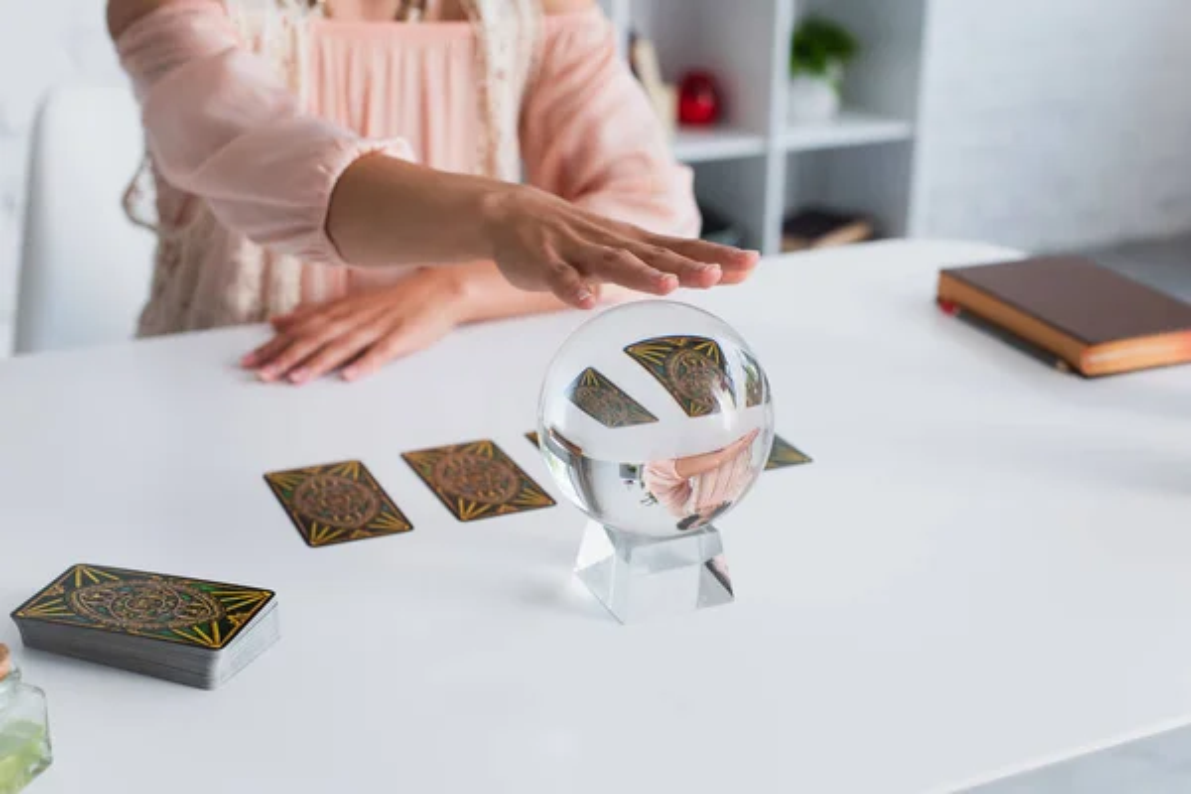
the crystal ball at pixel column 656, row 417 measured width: 103 mm.
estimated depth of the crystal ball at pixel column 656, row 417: 964 mm.
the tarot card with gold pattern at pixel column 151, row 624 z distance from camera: 941 mm.
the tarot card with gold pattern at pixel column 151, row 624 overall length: 113 mm.
